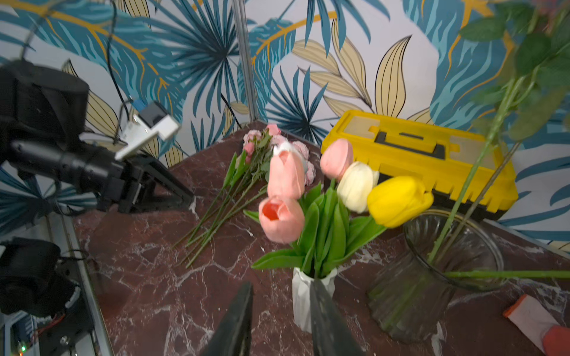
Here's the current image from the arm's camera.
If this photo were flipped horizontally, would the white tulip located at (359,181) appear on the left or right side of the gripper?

left

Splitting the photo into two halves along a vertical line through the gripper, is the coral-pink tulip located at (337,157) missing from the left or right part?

left

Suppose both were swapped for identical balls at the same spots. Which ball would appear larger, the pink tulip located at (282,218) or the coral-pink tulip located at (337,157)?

the pink tulip

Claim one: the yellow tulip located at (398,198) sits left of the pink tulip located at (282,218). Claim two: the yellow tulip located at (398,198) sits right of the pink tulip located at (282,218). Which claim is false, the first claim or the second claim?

the first claim

